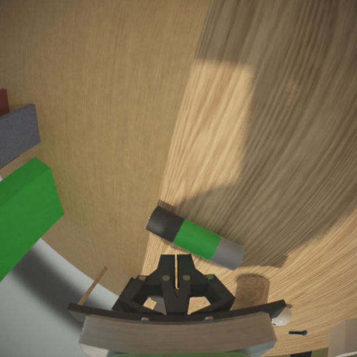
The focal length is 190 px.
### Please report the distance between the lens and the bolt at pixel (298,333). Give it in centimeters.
18.1 centimeters

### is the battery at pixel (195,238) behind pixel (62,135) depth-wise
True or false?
False

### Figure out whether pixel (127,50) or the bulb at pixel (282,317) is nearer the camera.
The bulb at pixel (282,317)

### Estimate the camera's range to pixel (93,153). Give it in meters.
1.139 meters

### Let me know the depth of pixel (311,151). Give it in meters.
0.069 meters

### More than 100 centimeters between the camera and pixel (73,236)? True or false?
True

